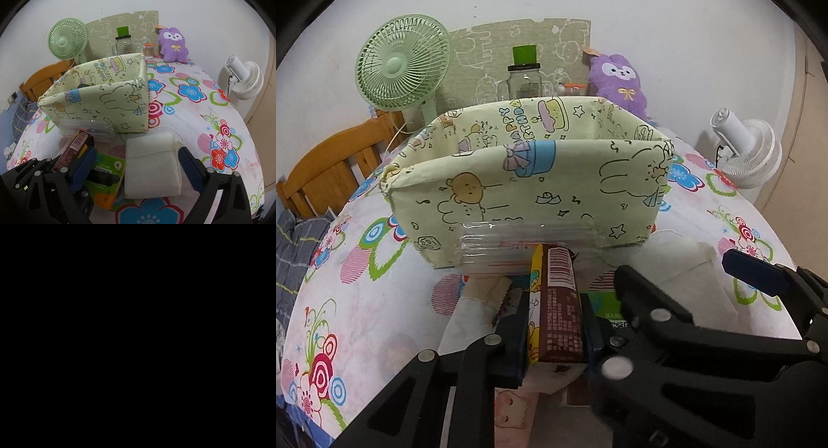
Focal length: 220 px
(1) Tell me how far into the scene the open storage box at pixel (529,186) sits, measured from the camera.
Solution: approximately 12.9 centimeters
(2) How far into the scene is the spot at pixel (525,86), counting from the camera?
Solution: approximately 40.7 centimeters
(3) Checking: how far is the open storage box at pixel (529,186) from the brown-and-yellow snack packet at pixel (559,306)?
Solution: approximately 7.4 centimeters
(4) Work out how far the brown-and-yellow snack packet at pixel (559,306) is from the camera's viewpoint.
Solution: approximately 8.6 centimeters
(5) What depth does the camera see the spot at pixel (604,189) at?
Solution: approximately 13.9 centimeters
